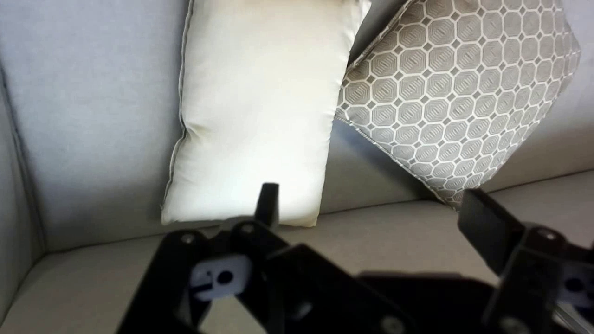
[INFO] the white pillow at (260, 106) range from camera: 507 millimetres
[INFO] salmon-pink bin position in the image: not in view
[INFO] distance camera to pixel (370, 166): 738 millimetres
